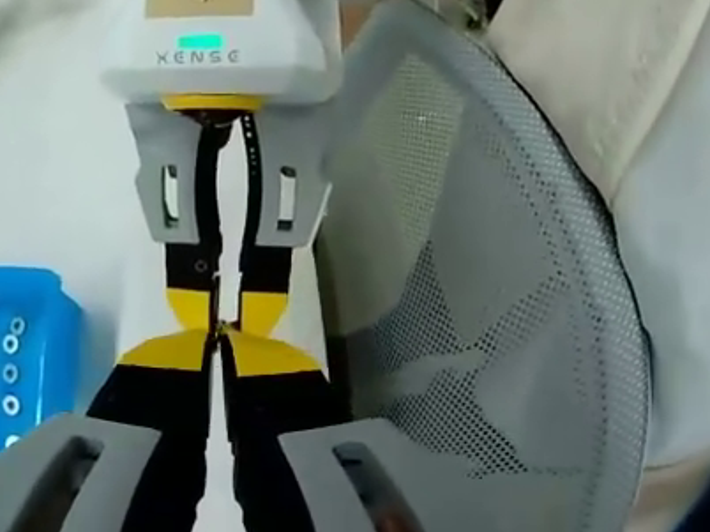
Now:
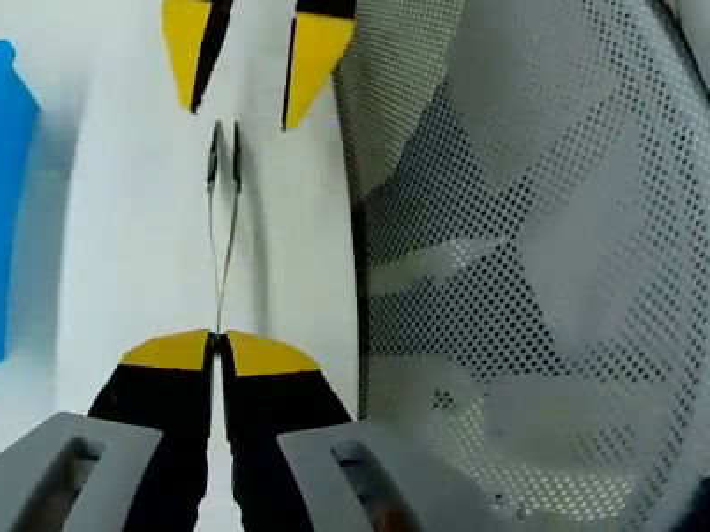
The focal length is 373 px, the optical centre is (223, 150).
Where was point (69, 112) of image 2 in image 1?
[108, 312]
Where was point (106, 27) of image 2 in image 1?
[129, 234]
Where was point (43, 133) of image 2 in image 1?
[88, 329]
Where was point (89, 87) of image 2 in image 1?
[121, 292]
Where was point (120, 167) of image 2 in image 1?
hidden
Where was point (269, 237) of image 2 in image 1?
hidden
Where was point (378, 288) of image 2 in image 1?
hidden
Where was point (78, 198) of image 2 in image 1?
hidden
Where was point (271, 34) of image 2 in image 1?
hidden
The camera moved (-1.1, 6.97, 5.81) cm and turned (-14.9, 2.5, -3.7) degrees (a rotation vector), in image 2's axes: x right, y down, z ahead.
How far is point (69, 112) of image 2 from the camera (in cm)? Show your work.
Same point in image 1: (108, 312)
Lens distortion: too large to triangulate
Estimated depth ≈ 20.6 cm
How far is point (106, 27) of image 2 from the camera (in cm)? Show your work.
Same point in image 1: (129, 234)
Lens distortion: too large to triangulate
Estimated depth ≈ 23.5 cm
